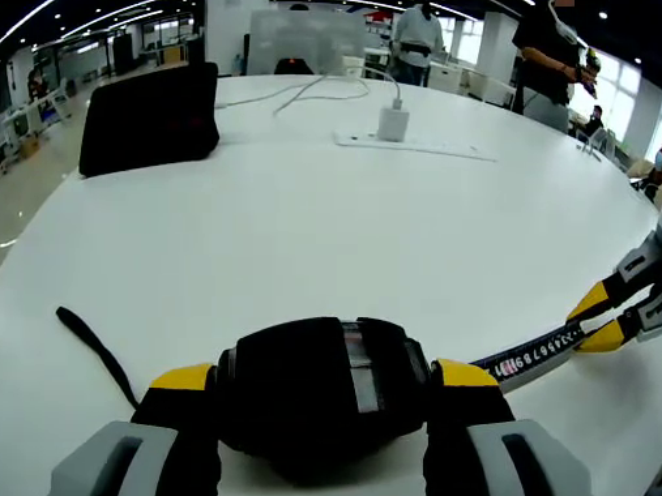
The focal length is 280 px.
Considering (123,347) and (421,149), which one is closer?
(123,347)

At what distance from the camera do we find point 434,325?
7.60 inches

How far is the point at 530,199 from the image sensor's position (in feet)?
1.183

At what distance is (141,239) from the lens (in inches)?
9.19

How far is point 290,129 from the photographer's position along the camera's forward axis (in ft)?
1.437

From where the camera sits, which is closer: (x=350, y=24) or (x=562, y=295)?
(x=562, y=295)

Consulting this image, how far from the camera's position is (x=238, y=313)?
0.623 feet

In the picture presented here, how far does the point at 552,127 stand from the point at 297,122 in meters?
1.445

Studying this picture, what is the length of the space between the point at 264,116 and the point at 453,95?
850 millimetres

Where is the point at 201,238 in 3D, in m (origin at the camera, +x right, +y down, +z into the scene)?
(-0.122, -0.009, 0.241)

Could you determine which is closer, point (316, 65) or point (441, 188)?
point (441, 188)

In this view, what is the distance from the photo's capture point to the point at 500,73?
411.0 centimetres

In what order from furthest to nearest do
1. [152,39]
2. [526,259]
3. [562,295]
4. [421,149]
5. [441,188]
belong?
[152,39], [421,149], [441,188], [526,259], [562,295]

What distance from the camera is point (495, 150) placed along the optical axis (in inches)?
19.52

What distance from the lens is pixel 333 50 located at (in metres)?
0.878

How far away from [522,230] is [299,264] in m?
0.281

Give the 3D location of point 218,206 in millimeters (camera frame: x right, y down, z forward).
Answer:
(-119, -43, 275)

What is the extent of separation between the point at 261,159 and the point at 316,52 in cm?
82.7

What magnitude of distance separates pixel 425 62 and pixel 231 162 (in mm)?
2975

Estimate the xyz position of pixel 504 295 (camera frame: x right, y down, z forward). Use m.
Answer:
(0.159, 0.045, 0.216)

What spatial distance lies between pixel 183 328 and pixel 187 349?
18 mm

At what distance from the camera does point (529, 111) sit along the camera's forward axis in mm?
1041

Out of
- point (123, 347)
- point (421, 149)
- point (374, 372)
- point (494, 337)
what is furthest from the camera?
point (421, 149)
